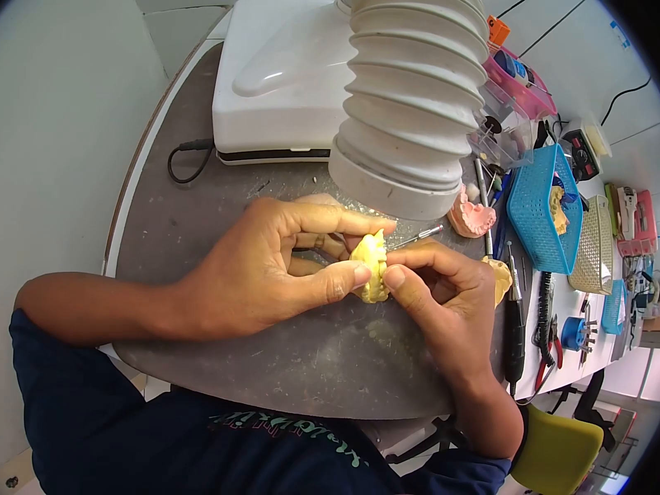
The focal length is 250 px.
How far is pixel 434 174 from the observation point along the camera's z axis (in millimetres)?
87

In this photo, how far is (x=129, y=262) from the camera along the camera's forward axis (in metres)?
0.175

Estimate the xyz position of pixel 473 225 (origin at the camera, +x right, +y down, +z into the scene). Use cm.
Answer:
(14.6, -2.3, 22.7)

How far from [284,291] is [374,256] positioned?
0.194 ft

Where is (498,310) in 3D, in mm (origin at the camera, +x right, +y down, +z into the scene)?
(206, 72, 251)

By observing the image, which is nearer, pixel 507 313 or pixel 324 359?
pixel 324 359

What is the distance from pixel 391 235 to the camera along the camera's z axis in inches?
8.99

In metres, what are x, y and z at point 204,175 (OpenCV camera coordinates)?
(-0.111, -0.066, 0.201)

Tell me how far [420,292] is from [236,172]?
0.577 ft

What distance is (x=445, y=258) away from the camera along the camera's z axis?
0.160 m

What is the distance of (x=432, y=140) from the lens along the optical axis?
7.7 centimetres

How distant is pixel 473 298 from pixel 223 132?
0.678 ft

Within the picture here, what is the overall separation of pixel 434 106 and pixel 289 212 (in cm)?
9.7

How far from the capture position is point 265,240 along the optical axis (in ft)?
0.445

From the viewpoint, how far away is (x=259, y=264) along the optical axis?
0.132 meters

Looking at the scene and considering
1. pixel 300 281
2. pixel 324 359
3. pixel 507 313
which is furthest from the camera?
pixel 507 313

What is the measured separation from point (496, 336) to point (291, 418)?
0.889ft

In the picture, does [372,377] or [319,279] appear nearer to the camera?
[319,279]

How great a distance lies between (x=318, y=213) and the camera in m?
0.148

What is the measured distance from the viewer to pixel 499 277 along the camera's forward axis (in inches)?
8.95

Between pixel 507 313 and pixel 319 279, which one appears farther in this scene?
pixel 507 313

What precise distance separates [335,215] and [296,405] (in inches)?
6.65

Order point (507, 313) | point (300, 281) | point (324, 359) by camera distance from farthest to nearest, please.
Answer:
point (507, 313), point (324, 359), point (300, 281)
